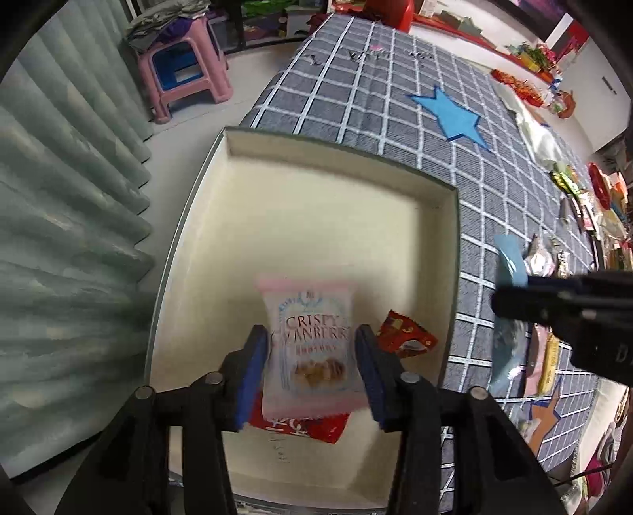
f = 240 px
**Question:** what's the real distance the surface at 476,208 to the surface at 429,234
(A) 19 cm
(B) 9 cm
(C) 40 cm
**Answer:** B

**Question:** Depth to the surface at 389,435, please.
(A) 8 cm
(B) 16 cm
**Answer:** B

**Question:** The surface at 490,340 — depth?
(A) 79 cm
(B) 19 cm
(C) 38 cm
**Answer:** B

